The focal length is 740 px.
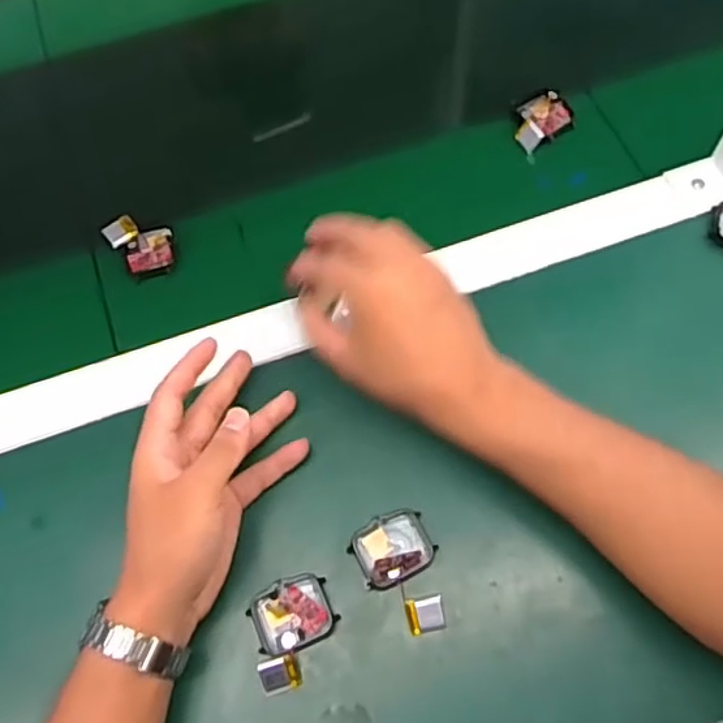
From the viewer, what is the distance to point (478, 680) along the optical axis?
0.417 m

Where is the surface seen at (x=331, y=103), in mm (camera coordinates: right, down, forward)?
(-48, -413, 1185)

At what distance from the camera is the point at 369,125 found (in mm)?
1209

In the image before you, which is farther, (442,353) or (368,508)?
(368,508)

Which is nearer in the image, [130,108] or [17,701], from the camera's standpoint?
[17,701]

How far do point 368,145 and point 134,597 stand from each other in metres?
0.984

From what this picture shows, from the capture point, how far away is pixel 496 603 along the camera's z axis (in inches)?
17.01

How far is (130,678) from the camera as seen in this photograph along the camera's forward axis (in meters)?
0.369

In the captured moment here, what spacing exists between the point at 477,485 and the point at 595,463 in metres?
0.084

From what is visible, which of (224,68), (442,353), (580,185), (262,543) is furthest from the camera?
(224,68)

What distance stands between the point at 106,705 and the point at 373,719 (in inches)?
5.65

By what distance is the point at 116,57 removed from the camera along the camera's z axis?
1107 millimetres

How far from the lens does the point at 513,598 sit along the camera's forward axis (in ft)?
1.415

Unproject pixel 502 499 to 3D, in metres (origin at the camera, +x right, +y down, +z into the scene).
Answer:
(0.086, 0.084, 0.451)

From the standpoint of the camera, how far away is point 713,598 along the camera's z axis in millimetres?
371

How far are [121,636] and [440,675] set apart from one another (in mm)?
176

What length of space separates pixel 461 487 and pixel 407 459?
1.52 inches

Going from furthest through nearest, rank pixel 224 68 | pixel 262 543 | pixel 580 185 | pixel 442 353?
1. pixel 224 68
2. pixel 580 185
3. pixel 262 543
4. pixel 442 353

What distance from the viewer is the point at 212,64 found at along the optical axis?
3.701 ft

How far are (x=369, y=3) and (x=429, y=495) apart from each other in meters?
0.884

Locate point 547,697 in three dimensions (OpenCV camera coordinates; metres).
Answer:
(0.103, 0.186, 0.409)

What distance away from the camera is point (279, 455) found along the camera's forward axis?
0.460 meters

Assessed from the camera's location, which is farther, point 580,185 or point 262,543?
point 580,185
